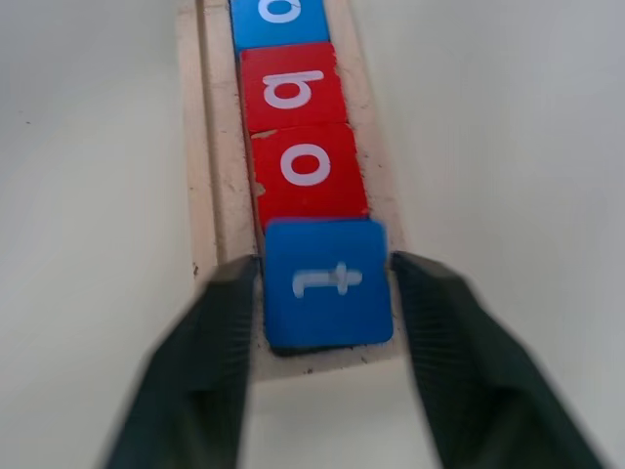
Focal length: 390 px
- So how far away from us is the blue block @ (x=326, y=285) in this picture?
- Roughly 92 millimetres.
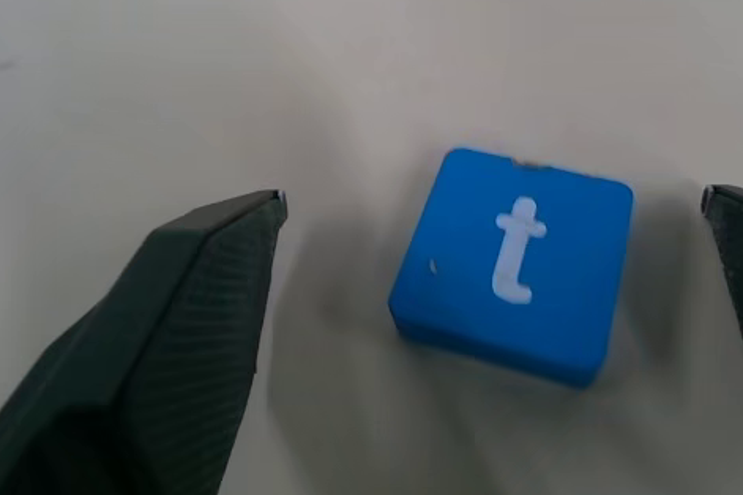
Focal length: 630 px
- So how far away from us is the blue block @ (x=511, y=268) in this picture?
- Roughly 90 millimetres.
